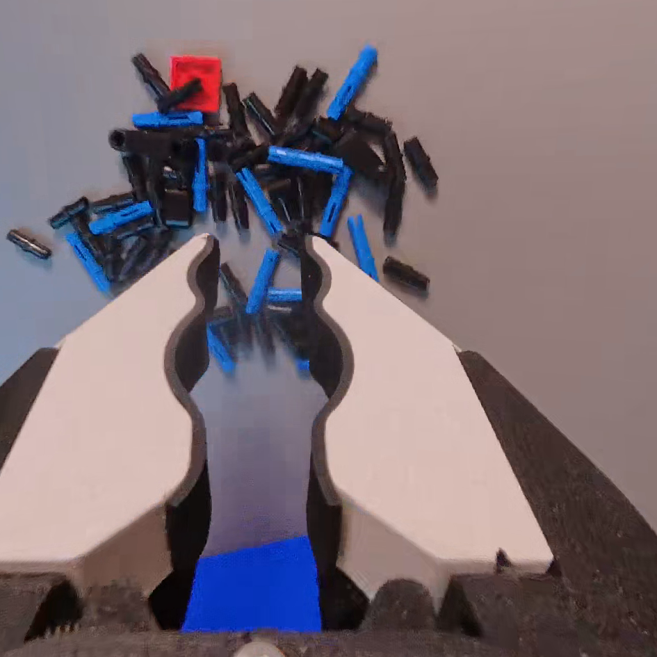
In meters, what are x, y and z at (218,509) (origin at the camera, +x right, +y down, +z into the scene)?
(-0.047, 0.073, 0.231)

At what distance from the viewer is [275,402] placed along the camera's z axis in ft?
0.704

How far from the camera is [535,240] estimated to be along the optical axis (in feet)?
0.634

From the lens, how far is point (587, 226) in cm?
19.2

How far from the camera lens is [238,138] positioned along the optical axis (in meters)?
0.178

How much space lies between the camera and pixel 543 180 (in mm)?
187

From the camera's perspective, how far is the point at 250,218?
7.55 inches

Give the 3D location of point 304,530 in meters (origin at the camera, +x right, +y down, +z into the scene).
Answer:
(-0.012, 0.081, 0.233)

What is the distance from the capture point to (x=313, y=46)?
0.174 meters

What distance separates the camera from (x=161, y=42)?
0.173 meters

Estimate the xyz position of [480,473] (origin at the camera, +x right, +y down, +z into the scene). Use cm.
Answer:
(1.9, 1.9, 7.9)

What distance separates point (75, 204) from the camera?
18.6 cm
